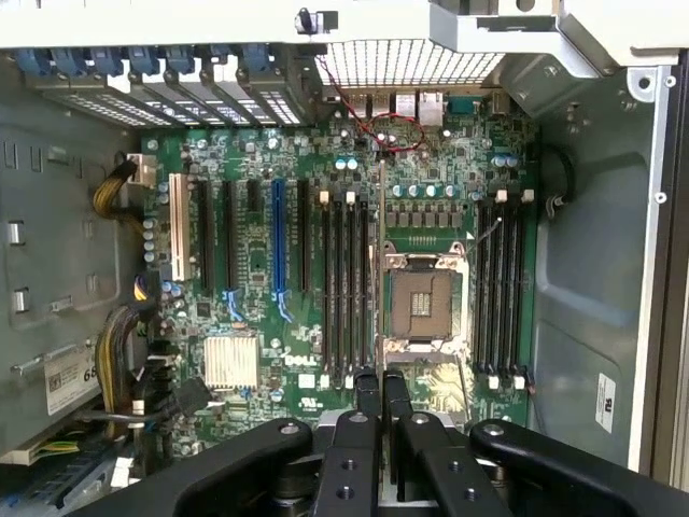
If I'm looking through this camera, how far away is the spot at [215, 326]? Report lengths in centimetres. 36.1
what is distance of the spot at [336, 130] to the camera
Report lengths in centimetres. 33.9
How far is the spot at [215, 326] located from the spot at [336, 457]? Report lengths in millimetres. 293
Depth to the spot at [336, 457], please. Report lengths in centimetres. 8.8
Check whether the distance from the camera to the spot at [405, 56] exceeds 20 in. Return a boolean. false
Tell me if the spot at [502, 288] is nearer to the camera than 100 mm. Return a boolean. false
